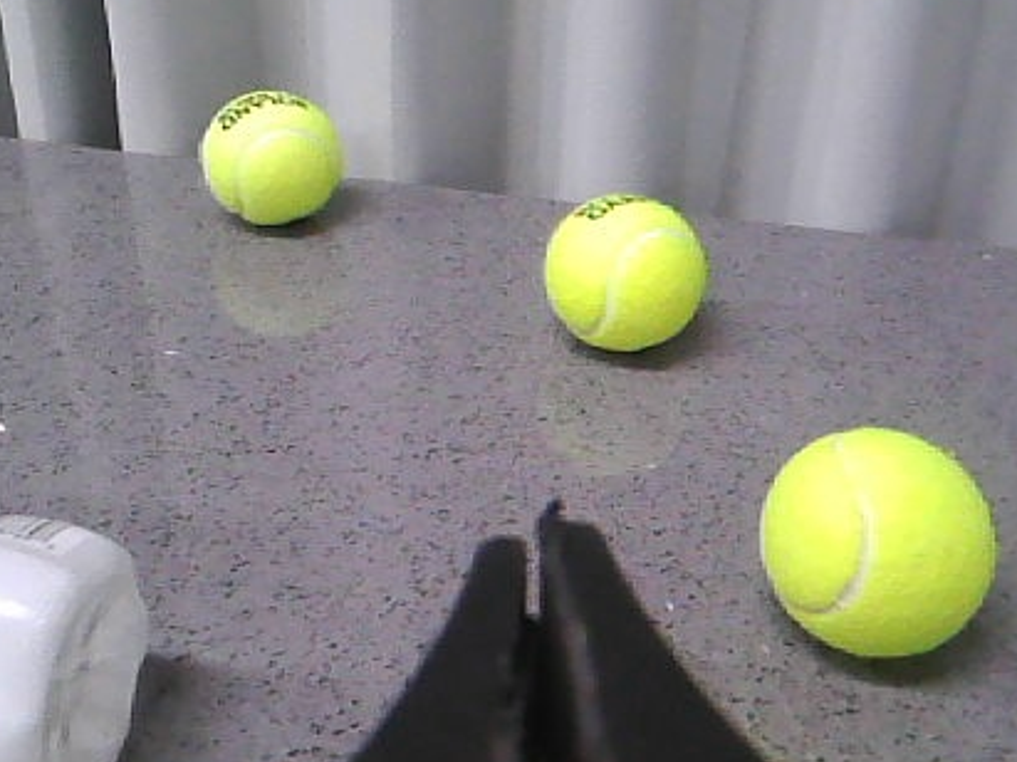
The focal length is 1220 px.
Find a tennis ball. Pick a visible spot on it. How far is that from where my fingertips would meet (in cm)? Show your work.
Where the fingertips would meet: at (550, 622), depth ≈ 11.7 cm
Tennis ball: at (877, 538), depth ≈ 34.4 cm
Ahead = object depth - fingertip depth = 34.4 - 11.7 = 22.7 cm
Right of the fingertips ≈ 9.8 cm
Down from the fingertips ≈ 3.8 cm
Straight-line distance = √(ahead² + right² + down²) = √(22.7² + 9.8² + 3.8²) = 25.0 cm
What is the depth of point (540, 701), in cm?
9.1
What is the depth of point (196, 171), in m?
0.68
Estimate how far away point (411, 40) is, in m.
0.64
